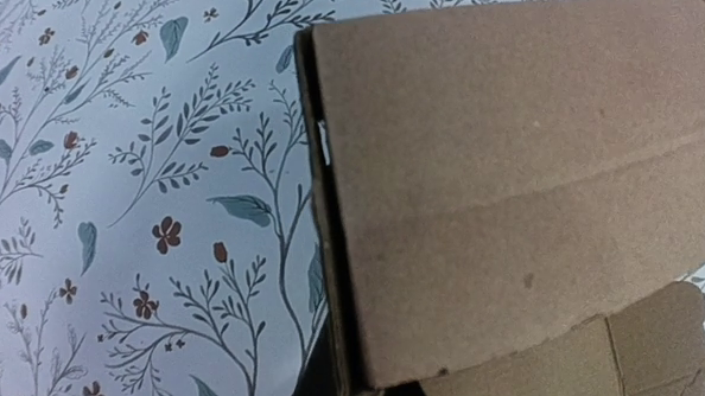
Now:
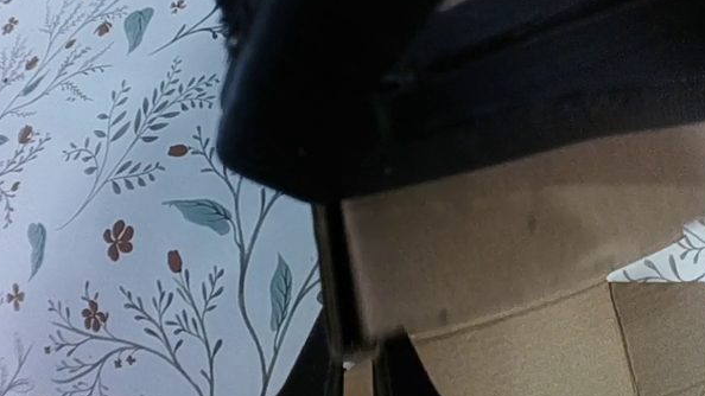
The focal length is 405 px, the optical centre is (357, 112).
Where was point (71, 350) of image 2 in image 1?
[124, 337]
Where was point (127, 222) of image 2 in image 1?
[174, 218]
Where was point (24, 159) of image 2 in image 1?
[71, 163]
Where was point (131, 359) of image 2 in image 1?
[180, 343]
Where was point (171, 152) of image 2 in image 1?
[213, 153]
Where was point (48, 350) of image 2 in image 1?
[101, 338]
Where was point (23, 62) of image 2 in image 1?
[63, 71]
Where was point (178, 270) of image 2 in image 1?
[224, 260]
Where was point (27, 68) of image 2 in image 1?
[68, 77]
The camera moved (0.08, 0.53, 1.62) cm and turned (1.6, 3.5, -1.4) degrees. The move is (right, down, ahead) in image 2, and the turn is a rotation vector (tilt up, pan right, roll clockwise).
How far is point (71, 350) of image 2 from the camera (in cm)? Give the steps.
In image 1: (124, 337)
Lens distortion: too large to triangulate
Estimated depth ≈ 12.0 cm
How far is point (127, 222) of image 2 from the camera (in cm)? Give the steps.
In image 1: (174, 218)
Lens distortion: too large to triangulate
Estimated depth ≈ 15.0 cm
